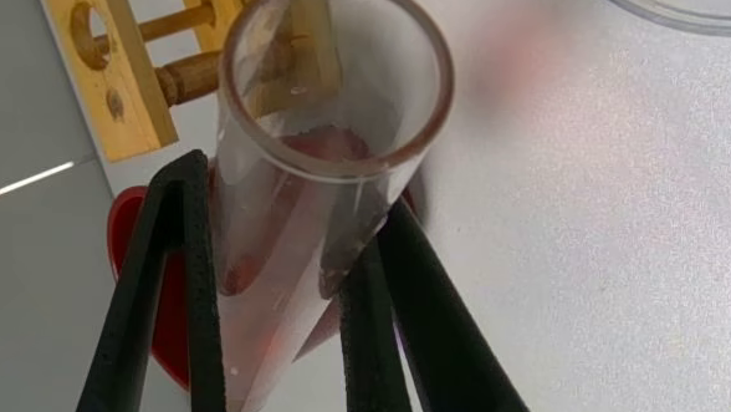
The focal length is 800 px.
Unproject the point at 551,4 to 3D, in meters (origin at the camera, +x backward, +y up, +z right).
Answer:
(-0.245, 0.058, 0.051)

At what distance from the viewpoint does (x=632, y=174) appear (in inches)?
9.79

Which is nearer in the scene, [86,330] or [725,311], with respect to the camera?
[725,311]

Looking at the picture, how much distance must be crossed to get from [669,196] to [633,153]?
0.049ft

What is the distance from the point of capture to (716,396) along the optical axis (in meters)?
0.259

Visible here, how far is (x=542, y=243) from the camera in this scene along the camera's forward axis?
0.279 m

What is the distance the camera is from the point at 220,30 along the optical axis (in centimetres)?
32.0

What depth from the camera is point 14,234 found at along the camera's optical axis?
42.7cm

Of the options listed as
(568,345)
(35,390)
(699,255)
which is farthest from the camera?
(35,390)

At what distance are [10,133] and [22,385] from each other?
14.4 centimetres

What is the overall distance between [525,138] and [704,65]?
0.058m

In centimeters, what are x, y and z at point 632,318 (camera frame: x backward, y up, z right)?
(-26.7, -3.5, 8.0)

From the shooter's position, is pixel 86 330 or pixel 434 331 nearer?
pixel 434 331

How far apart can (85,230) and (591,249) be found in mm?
302

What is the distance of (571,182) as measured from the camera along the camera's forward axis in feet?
0.863

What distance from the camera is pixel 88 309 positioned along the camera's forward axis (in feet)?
1.500

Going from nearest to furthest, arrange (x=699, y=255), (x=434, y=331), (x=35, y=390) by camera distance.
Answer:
(x=434, y=331), (x=699, y=255), (x=35, y=390)

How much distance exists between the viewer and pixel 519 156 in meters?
0.271

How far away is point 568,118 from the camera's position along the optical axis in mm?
255

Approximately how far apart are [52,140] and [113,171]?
0.040 m

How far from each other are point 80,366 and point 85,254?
0.067 metres

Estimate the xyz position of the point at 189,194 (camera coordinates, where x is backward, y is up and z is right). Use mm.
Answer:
(-116, 2, -26)

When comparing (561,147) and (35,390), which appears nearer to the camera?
(561,147)
